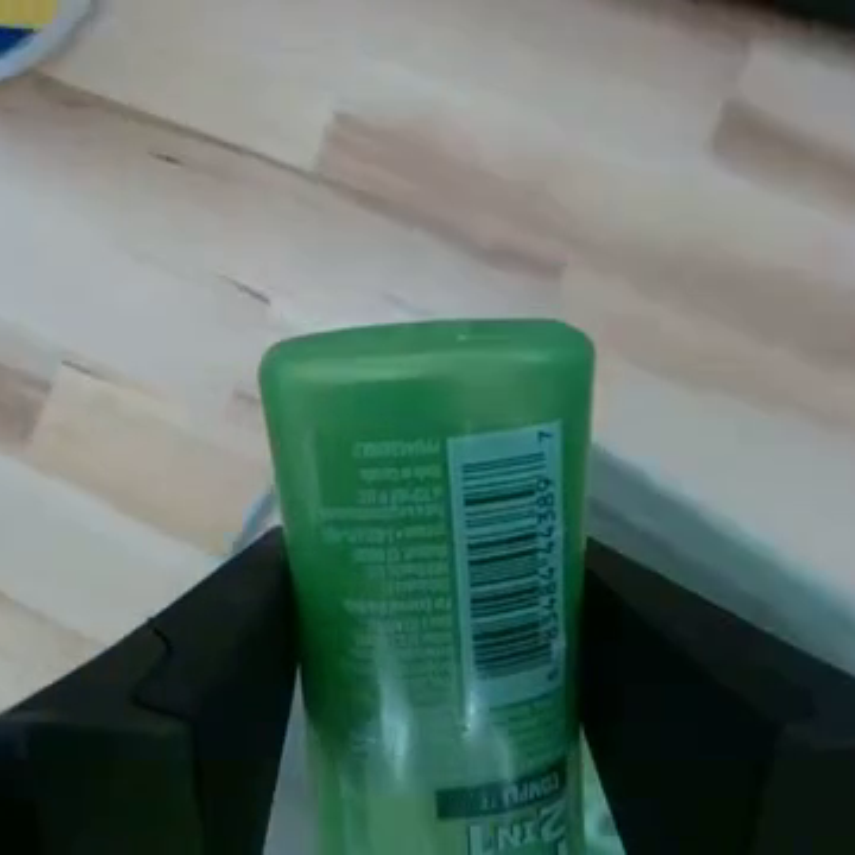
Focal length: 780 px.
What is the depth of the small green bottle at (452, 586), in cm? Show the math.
Actual size ≈ 3.2 cm
Opposite edges: (295, 586), (580, 586)
Size in pixels = 580 − 295 = 285 px
Distance = focal length × actual size / size in pixels = 780 × 3.2 / 285 = 8.8 cm
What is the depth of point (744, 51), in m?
0.241
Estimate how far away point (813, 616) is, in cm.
22.5
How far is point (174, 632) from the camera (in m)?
0.073
